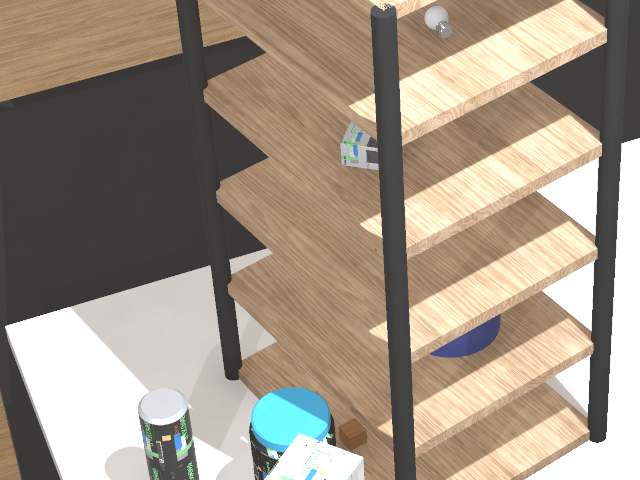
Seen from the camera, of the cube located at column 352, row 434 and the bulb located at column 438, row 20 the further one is the cube.
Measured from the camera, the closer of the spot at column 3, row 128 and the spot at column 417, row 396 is the spot at column 417, row 396.
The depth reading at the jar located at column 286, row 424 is 2.02 m.
